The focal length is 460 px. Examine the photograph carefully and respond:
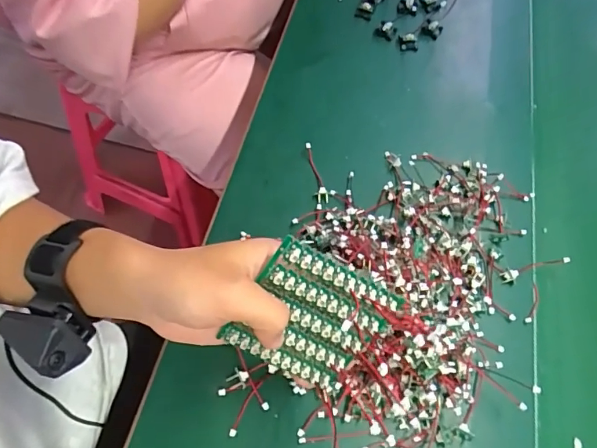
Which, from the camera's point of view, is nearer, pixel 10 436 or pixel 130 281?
pixel 130 281

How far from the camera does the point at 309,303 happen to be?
0.914ft

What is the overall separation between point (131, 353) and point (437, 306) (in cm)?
36.6

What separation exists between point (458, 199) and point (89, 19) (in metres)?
0.431

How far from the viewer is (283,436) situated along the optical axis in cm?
34.5

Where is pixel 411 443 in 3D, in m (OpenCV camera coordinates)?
(0.084, 0.164, 0.347)

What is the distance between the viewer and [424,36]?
57.5 cm

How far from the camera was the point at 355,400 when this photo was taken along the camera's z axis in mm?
352

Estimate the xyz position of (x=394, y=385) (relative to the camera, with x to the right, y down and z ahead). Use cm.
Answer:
(7.4, 12.4, 35.5)

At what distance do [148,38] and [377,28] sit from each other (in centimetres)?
31.6

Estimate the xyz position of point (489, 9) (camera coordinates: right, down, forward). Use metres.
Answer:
(0.265, -0.296, 0.642)

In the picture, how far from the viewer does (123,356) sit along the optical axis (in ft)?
1.725

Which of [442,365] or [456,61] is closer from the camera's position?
[442,365]

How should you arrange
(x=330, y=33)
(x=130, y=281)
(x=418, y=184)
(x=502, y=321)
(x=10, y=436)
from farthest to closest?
(x=330, y=33), (x=418, y=184), (x=502, y=321), (x=10, y=436), (x=130, y=281)

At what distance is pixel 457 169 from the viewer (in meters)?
0.470

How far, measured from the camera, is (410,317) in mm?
354

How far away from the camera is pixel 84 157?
3.537ft

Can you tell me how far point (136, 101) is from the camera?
0.679 metres

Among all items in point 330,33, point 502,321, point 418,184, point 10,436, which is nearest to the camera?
point 10,436

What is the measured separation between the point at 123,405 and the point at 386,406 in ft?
0.993

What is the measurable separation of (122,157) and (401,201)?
1137 mm

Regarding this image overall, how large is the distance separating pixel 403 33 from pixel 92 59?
37.1 centimetres

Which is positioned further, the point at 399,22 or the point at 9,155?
the point at 399,22
